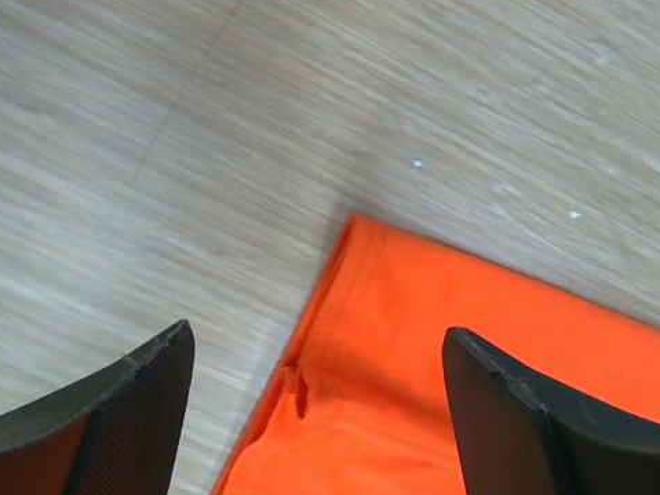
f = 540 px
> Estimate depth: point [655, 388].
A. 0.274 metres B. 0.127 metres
A. 0.274 metres
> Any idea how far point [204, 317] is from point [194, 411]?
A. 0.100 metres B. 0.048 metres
B. 0.048 metres
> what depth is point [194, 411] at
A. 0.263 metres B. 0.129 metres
A. 0.263 metres
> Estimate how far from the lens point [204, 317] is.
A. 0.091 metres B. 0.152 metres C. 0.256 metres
C. 0.256 metres
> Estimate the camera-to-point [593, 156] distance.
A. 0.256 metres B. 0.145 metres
A. 0.256 metres
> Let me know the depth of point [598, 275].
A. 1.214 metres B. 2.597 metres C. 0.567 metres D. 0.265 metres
D. 0.265 metres
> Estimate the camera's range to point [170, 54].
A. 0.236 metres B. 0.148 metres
A. 0.236 metres
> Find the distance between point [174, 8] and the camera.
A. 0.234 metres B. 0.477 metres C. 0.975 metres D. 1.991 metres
A. 0.234 metres
